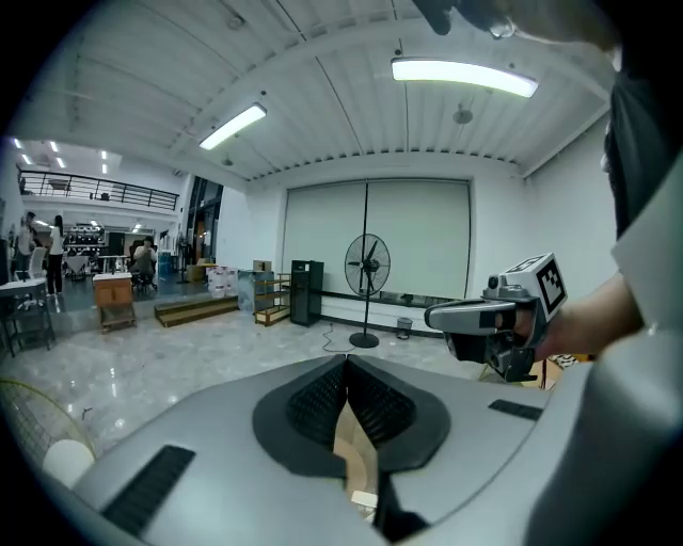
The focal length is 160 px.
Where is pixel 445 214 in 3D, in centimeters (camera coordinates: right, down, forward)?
(165.8, -101.7, 234.1)

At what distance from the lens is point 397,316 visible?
2500 mm

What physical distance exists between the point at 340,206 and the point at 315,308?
6.356 feet

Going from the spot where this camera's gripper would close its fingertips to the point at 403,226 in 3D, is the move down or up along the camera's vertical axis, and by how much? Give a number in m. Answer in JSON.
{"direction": "up", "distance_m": 0.887}

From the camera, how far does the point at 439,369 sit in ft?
4.954

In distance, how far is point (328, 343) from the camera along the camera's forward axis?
2051mm

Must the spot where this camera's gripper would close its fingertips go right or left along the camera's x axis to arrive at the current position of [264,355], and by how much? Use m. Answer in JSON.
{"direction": "left", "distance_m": 0.922}

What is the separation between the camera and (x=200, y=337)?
1640mm

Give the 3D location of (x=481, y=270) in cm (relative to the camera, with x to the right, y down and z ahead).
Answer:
(209.2, -8.7, 205.3)

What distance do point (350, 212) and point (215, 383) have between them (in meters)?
3.040

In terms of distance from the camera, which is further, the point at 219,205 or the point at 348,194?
the point at 219,205

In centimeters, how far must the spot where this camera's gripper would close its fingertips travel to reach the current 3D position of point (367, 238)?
197.4

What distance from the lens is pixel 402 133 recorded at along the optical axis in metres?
1.772

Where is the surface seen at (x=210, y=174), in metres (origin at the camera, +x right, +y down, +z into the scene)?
(-2.821, -2.134, 2.464)

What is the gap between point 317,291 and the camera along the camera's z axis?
270.6 centimetres

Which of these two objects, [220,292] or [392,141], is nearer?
[392,141]

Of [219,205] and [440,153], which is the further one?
[219,205]

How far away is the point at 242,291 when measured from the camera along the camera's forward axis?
281.0cm

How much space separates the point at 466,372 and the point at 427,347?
678mm

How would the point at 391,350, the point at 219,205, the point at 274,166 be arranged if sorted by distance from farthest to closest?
the point at 219,205 → the point at 274,166 → the point at 391,350

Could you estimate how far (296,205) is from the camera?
10.551ft

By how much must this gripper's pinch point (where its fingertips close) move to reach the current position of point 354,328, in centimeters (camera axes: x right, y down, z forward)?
(14.7, 83.8, 251.7)

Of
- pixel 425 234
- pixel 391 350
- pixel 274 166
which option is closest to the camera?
pixel 391 350

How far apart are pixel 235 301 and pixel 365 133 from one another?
3.884 m

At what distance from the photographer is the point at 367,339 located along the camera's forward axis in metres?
2.185

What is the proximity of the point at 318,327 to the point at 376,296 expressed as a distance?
1.149 metres

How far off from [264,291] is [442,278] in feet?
10.047
